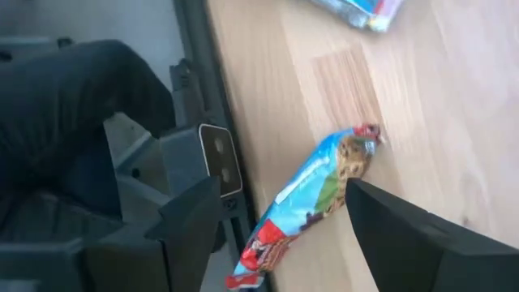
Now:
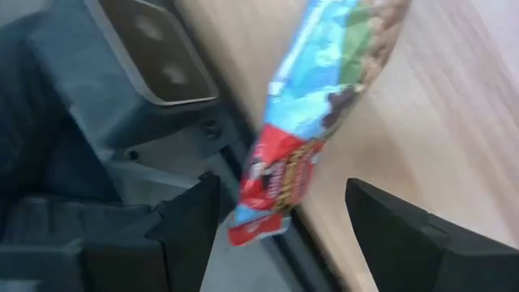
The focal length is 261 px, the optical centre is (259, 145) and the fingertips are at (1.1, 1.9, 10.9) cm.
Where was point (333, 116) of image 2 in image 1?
[306, 226]
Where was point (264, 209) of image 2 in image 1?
[252, 270]
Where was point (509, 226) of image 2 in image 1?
out of view
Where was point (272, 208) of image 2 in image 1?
[256, 270]
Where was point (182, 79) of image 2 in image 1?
[227, 177]
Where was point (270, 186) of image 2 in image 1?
[260, 257]
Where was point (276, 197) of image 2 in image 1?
[261, 264]
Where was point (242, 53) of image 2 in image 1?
[263, 166]
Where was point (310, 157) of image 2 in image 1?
[287, 243]
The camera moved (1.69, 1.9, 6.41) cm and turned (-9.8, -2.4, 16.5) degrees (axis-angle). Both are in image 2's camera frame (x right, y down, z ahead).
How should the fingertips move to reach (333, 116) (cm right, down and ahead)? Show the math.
In image 1: (306, 226)
Lens distortion: small
Corrected for the turn = (306, 226) rotated by (9.8, 2.4, -16.5) degrees = (330, 163)
Parallax in y = 163 - 116 = 47 px
Pixels from centre = 163 - 145 = 18 px
Depth = (focal length · move down - pixels from centre · move ahead) / parallax = (261 · 1.9 - 18 · 6.41) / 47 = (495.9 - 115.38) / 47 = 380.52 / 47 = 8.1 cm
Right of the camera = (x - centre x) · depth / focal length = (333 - 259) · 8.1 / 261 = 2.3 cm
Down from the camera = (y - centre y) · depth / focal length = (116 - 145) · 8.1 / 261 = -0.9 cm
Offset = (right, down, depth) - fingertips = (2.3, -0.9, 8.1) - (1.1, 1.9, 10.9) = (1.2, -2.8, -2.8) cm
Is that point where the fingertips would close? no
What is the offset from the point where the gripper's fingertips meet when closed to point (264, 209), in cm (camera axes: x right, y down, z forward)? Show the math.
In image 1: (252, 270)
Lens distortion: small
Corrected for the turn = (252, 270) rotated by (9.8, 2.4, -16.5) degrees = (290, 215)
Parallax in x = 290 - 264 = 26 px
Pixels from centre = 290 - 259 = 31 px
Depth = (focal length · move right - pixels from centre · move ahead) / parallax = (261 · 1.69 - 31 · 6.41) / 26 = (441.09 - 198.71) / 26 = 242.38 / 26 = 9.3 cm
Right of the camera = (x - centre x) · depth / focal length = (264 - 259) · 9.3 / 261 = 0.2 cm
Down from the camera = (y - centre y) · depth / focal length = (209 - 145) · 9.3 / 261 = 2.3 cm
Offset = (right, down, depth) - fingertips = (0.2, 2.3, 9.3) - (1.1, 1.9, 10.9) = (-0.9, 0.4, -1.6) cm
Is that point where the fingertips would close? yes
